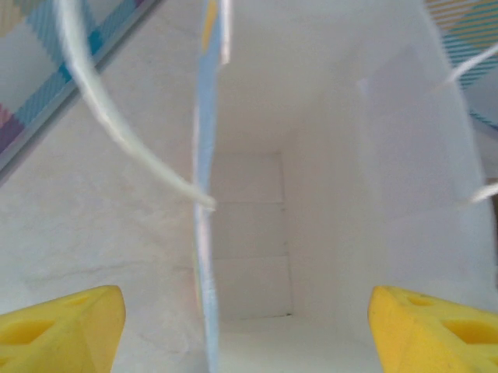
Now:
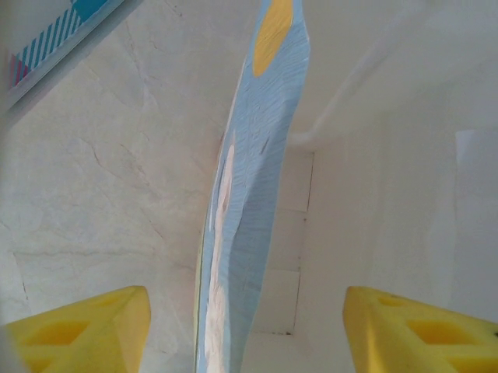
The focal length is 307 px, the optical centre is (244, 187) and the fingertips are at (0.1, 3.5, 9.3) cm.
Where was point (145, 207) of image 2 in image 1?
[140, 221]
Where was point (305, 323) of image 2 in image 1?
[302, 302]
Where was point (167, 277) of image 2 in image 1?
[169, 281]
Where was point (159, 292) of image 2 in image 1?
[163, 295]
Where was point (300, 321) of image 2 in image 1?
[297, 301]
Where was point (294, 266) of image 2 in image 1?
[282, 251]
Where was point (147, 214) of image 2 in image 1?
[143, 227]
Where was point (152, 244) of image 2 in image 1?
[152, 252]
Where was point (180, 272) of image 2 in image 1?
[180, 274]
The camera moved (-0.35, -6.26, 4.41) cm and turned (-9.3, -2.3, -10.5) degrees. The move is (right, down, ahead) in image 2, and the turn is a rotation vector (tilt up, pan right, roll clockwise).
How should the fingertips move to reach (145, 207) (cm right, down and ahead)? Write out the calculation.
In image 1: (140, 221)
Lens distortion: small
With the camera's turn undone = (140, 221) rotated by (9.3, 2.3, 10.5) degrees = (154, 153)
Shift in y = 153 - 207 = -54 px
Pixels from centre = 153 - 187 = -34 px
Depth = (focal length × move down - pixels from centre × move ahead) / shift = (307 × (-6.26) - (-34) × 4.41) / (-54) = (-1921.82 - (-149.94)) / (-54) = -1771.88 / (-54) = 32.8 cm
Right of the camera = (x - centre x) × depth / focal length = (145 - 244) × 32.8 / 307 = -10.6 cm
Down from the camera = (y - centre y) × depth / focal length = (207 - 187) × 32.8 / 307 = 2.1 cm
From the fingertips = (right, down, depth) - fingertips = (-10.6, 2.1, 32.8) - (0.1, 3.5, 9.3) = (-10.7, -1.4, 23.5) cm
If I closed now, would that point be between the fingertips? no
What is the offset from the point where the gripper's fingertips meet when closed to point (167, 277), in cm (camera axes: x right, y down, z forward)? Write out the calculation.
In image 1: (169, 281)
Lens distortion: small
With the camera's turn undone = (169, 281) rotated by (9.3, 2.3, 10.5) degrees = (173, 215)
Shift in y = 215 - 277 = -62 px
Pixels from centre = 215 - 187 = 28 px
Depth = (focal length × move down - pixels from centre × move ahead) / shift = (307 × (-6.26) - 28 × 4.41) / (-62) = (-1921.82 - 123.48) / (-62) = -2045.3 / (-62) = 33.0 cm
Right of the camera ≈ -8.3 cm
Down from the camera ≈ 9.8 cm
From the fingertips = (right, down, depth) - fingertips = (-8.3, 9.8, 33.0) - (0.1, 3.5, 9.3) = (-8.4, 6.3, 23.7) cm
If I closed now, would that point be between the fingertips? no
